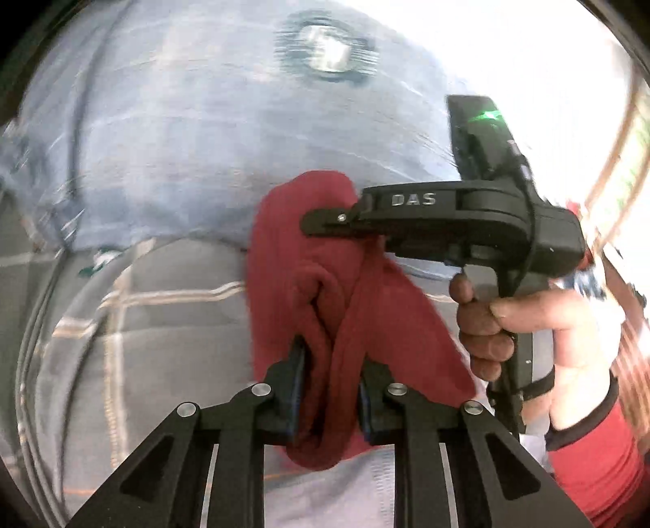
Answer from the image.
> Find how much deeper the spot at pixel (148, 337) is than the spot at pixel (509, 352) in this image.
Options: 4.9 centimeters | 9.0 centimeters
9.0 centimeters
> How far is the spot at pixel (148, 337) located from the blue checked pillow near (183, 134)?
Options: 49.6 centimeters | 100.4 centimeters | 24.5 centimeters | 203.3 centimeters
24.5 centimeters
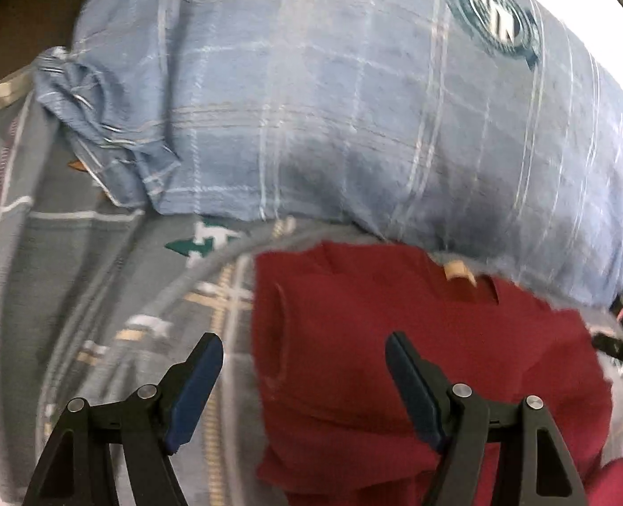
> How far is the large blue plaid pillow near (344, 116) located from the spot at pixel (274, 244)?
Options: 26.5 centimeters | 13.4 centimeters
13.4 centimeters
